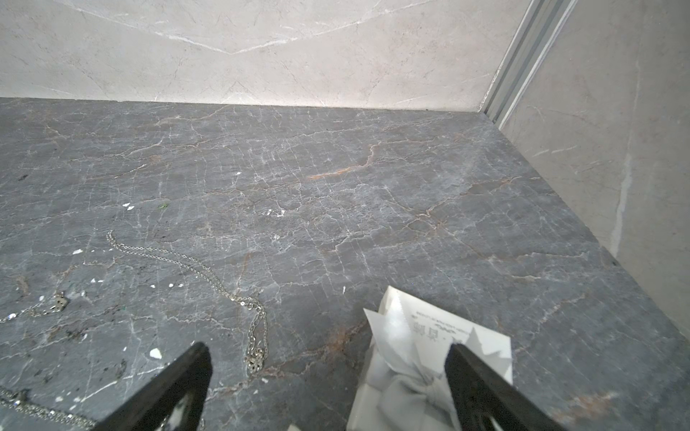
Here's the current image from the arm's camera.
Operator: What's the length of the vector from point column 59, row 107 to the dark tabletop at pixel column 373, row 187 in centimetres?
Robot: They're about 44.9 cm apart.
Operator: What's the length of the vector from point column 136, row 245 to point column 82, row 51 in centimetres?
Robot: They're about 34.0 cm apart.
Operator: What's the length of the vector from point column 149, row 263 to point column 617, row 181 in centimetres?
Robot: They're about 50.7 cm apart.
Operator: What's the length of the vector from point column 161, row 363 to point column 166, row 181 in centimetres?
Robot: They're about 17.4 cm apart.
